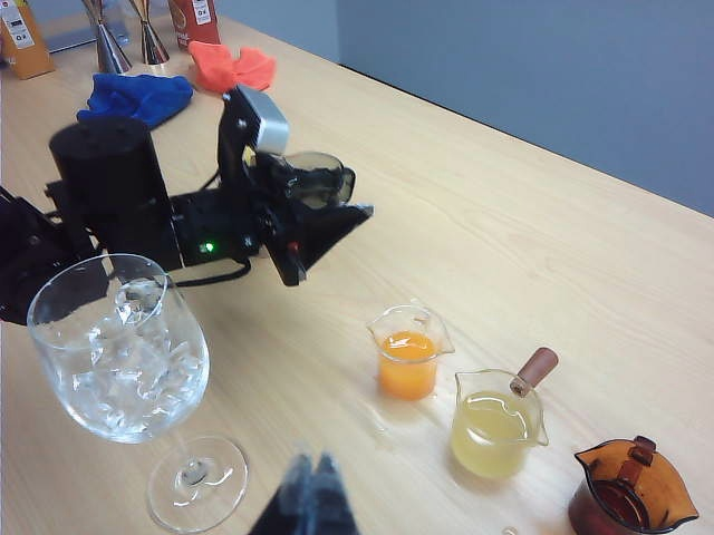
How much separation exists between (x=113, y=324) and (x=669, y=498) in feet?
1.110

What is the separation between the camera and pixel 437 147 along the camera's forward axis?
2.365 feet

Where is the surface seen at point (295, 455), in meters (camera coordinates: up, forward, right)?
(-0.147, 0.394, -0.053)

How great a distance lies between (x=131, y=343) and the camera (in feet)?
0.842

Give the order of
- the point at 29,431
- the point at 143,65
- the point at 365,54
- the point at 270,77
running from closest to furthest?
1. the point at 29,431
2. the point at 270,77
3. the point at 143,65
4. the point at 365,54

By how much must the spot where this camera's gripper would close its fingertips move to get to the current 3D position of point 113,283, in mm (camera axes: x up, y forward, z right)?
(28, 170, -121)

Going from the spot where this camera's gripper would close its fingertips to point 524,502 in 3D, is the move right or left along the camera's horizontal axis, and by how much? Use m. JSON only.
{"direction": "right", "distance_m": 0.124}

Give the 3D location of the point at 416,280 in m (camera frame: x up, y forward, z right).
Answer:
(-0.015, 0.528, 0.056)

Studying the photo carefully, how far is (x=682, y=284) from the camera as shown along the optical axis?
51.3cm

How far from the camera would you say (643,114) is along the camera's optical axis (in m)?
1.663

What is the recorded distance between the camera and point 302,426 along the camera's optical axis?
411mm

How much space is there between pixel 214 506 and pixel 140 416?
0.140 meters

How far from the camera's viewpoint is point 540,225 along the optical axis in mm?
589

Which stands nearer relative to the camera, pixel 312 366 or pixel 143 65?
pixel 312 366

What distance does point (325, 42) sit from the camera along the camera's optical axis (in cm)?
261.4

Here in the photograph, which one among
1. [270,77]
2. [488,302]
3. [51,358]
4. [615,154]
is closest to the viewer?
[51,358]

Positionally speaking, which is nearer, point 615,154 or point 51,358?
point 51,358

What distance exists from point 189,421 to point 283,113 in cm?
54.3

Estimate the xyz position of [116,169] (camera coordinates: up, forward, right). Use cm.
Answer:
(6.1, 32.4, -15.7)

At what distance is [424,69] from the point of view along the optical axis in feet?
7.627

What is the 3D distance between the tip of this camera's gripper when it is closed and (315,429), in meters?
0.329

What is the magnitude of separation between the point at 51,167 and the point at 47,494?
49.4 centimetres

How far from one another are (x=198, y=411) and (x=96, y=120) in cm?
23.7

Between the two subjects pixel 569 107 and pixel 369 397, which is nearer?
pixel 369 397

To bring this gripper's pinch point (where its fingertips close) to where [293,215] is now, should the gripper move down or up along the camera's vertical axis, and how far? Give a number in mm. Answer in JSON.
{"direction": "up", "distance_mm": 74}

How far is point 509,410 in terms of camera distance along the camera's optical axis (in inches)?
14.89

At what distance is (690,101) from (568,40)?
0.446 meters
